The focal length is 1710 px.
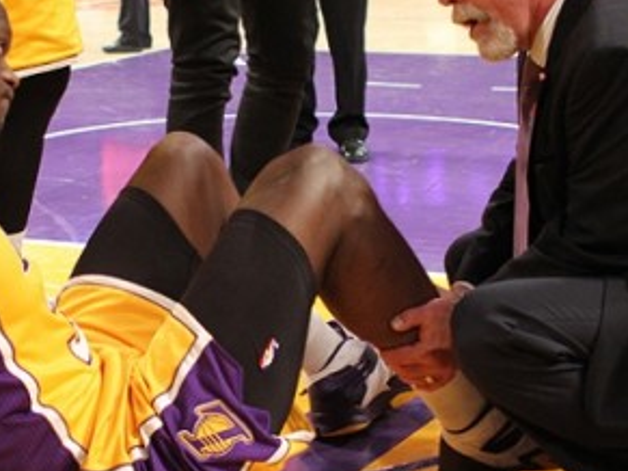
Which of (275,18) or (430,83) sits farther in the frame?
(430,83)

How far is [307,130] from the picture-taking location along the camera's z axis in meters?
6.02

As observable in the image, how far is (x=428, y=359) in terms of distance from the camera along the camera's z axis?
118 inches

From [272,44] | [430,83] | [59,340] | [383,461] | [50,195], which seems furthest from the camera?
[430,83]

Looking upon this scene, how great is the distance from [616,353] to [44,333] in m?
0.91

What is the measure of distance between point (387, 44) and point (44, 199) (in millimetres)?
4176

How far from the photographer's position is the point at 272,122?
14.2 feet

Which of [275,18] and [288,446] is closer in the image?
[288,446]

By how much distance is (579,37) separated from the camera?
2.77m

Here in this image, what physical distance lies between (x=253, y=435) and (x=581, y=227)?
24.7 inches

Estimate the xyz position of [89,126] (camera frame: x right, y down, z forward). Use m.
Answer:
(-0.92, -0.45, 7.00)

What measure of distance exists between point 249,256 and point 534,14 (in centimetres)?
63

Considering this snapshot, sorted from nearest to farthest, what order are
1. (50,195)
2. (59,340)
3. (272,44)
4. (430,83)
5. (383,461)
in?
1. (59,340)
2. (383,461)
3. (272,44)
4. (50,195)
5. (430,83)

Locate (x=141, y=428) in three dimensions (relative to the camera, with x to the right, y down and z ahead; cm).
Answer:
(-28, 31, 272)

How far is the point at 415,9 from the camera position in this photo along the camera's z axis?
11.5 metres

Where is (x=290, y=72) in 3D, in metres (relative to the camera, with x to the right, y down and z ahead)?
(-0.06, -0.41, 4.31)

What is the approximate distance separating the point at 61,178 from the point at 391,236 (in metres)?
3.11

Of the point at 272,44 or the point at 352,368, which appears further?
the point at 272,44

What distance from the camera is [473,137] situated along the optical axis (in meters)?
6.48

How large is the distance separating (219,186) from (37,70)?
1.40 feet

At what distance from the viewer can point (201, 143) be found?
3222 millimetres

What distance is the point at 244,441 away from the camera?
2710mm

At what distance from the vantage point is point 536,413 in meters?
2.81
